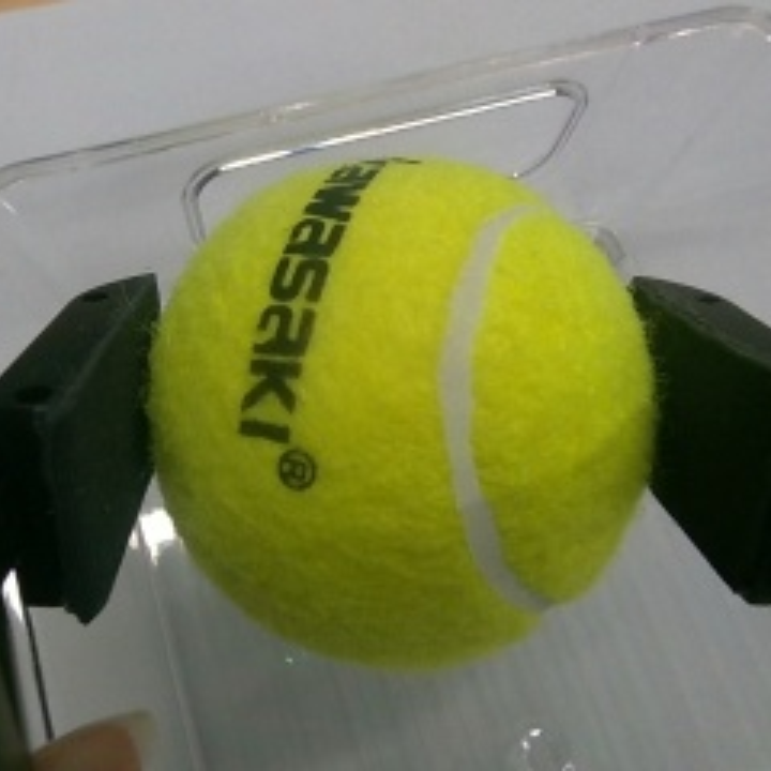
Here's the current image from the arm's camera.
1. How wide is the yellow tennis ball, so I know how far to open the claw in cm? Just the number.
6.7
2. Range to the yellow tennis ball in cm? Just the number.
7.7
